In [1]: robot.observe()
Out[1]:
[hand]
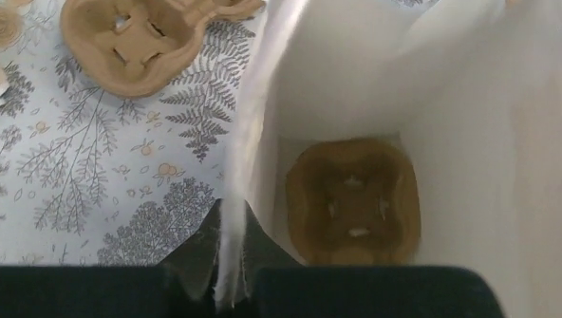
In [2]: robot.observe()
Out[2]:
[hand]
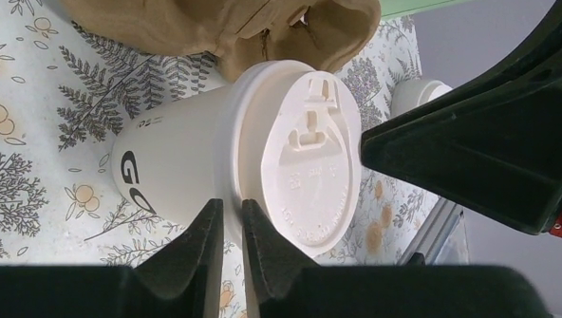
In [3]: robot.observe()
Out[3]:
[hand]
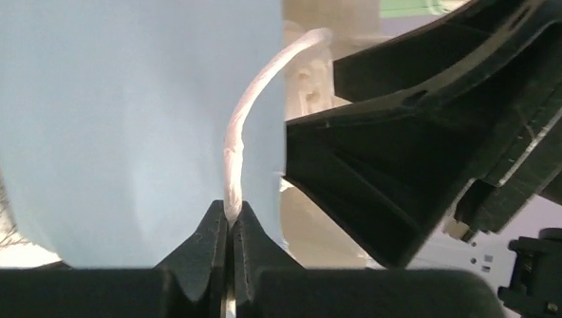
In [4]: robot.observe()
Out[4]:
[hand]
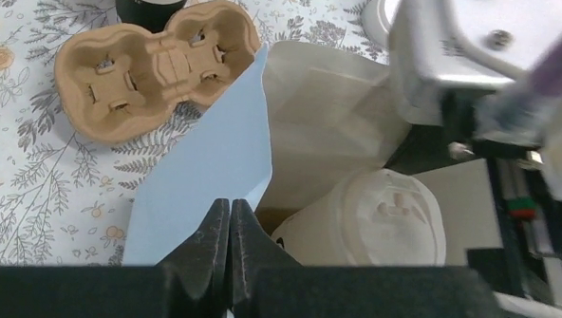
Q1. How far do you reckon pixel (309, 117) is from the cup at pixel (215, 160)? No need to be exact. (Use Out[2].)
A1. 0.05 meters

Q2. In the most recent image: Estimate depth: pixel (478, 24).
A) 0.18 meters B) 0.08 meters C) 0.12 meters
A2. C

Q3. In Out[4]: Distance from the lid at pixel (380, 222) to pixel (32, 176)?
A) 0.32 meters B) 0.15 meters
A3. A

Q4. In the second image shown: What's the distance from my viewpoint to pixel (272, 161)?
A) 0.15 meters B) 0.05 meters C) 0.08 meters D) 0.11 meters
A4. A

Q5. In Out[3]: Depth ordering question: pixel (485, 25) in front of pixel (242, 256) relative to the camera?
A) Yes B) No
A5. B

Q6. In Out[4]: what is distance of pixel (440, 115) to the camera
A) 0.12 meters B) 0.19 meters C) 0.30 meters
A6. A

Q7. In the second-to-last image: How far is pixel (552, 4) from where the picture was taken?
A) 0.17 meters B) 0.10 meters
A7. B

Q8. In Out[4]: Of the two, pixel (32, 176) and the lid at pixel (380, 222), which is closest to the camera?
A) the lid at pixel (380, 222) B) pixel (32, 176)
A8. A

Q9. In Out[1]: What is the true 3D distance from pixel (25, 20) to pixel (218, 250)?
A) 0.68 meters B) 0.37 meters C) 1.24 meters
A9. B

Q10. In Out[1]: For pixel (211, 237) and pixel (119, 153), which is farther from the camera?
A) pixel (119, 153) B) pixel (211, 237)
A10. A

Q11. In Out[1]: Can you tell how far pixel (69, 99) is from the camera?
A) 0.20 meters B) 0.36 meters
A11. B

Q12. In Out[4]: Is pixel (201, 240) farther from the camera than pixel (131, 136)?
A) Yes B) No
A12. B

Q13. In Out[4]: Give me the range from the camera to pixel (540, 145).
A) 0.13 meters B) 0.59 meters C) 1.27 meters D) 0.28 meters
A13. A

